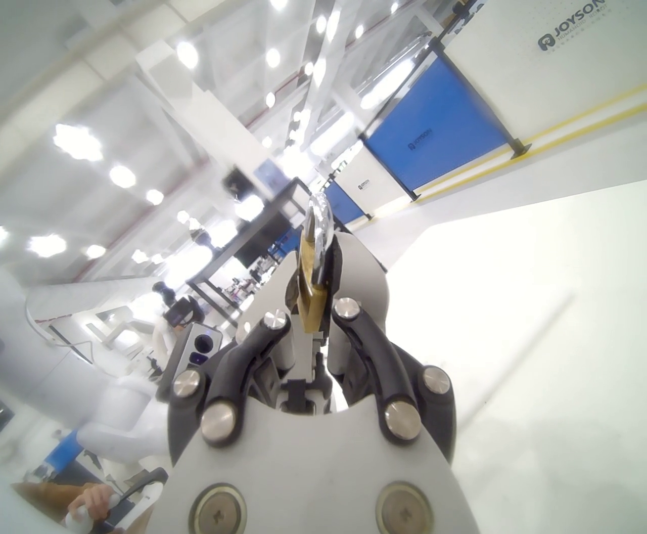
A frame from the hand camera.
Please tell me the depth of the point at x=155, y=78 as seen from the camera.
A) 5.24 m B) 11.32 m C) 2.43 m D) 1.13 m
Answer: C)
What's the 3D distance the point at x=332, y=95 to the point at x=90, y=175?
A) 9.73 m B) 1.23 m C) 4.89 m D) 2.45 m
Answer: C)
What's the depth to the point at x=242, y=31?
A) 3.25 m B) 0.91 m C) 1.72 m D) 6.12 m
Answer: A)
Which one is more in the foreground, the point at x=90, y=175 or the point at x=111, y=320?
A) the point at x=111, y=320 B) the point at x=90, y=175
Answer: B)
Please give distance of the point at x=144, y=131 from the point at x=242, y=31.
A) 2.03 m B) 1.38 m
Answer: A)
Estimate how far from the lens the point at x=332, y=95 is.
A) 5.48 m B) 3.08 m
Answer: A)
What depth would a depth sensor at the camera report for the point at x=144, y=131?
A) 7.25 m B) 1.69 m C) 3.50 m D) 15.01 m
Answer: C)
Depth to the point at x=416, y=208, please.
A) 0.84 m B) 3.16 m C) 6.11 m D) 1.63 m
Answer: B)
